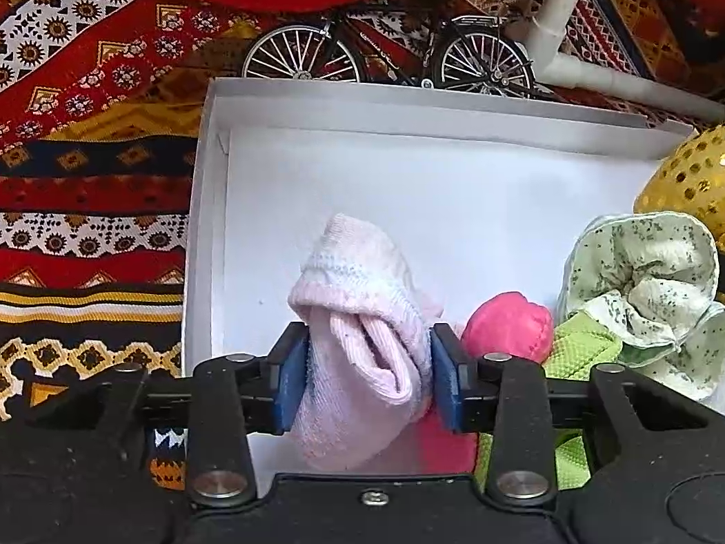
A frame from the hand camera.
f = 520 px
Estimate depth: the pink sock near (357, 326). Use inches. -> 5.1 inches.
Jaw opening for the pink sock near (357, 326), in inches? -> 1.2 inches.
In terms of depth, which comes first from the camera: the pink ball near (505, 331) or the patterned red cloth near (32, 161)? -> The pink ball.
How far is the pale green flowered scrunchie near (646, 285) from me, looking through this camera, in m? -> 0.188 meters.
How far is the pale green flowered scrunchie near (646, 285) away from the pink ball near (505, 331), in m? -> 0.081 meters.
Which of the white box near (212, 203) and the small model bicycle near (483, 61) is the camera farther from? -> The small model bicycle.
